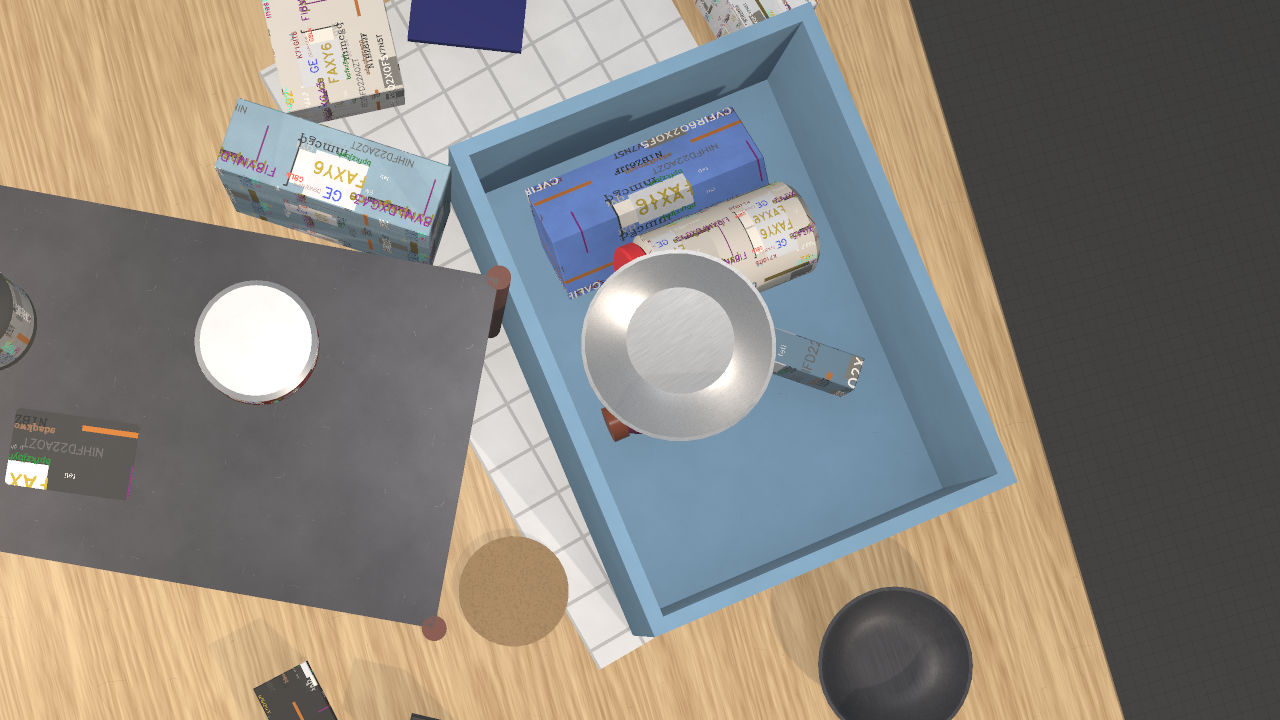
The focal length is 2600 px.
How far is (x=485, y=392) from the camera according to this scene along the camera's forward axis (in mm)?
2164

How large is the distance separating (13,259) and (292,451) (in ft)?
0.781

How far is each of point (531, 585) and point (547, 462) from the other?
103 millimetres

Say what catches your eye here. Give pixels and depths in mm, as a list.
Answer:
- card [72, 454]: 1814 mm
- box [334, 184]: 1955 mm

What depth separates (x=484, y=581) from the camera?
84.43 inches

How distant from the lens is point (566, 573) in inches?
84.82

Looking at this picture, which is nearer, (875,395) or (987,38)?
(875,395)

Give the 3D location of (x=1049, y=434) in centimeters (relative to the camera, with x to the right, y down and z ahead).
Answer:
(46.6, 8.5, 295.7)

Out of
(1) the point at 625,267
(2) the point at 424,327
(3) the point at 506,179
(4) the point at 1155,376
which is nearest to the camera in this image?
(2) the point at 424,327

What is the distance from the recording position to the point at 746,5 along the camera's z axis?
6.866 feet

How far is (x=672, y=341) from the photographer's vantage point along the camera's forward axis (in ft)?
6.694

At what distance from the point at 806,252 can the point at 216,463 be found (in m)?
0.525

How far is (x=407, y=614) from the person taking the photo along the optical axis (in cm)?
182.2

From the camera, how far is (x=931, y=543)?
2181 millimetres

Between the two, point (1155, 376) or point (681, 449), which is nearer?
point (681, 449)

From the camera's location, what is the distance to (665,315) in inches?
80.18

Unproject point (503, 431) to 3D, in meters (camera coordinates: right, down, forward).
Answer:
(-0.114, 0.060, 2.162)

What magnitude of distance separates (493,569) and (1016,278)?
1.029 m
